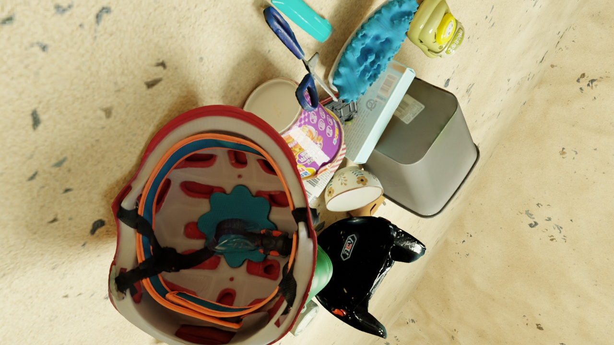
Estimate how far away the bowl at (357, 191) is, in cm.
85.4
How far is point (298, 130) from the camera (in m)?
0.498
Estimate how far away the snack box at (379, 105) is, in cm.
72.0
